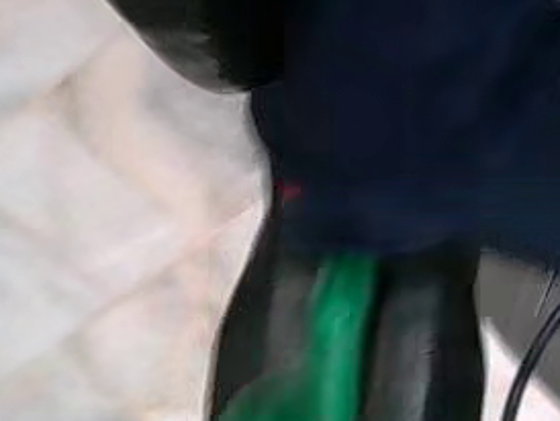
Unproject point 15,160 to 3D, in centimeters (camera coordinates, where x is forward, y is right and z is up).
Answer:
(98.4, -29.6, 5.9)

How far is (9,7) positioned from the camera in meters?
0.907

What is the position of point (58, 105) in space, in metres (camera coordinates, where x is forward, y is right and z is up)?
(0.952, -0.244, 0.119)

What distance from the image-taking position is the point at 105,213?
39.72 inches

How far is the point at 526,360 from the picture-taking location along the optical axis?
12.64 inches

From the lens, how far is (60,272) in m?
1.045

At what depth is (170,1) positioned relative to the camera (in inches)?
2.99

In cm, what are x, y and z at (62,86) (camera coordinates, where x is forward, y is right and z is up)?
(94.3, -23.8, 13.8)

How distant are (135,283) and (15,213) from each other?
16.1 cm

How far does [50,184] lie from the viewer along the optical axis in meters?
0.996

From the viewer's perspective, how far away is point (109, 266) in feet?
3.410

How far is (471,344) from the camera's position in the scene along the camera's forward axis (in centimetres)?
12.5

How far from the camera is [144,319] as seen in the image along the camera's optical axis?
107.2 centimetres

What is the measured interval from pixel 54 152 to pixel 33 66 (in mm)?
102

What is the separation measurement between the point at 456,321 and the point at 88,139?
890 mm
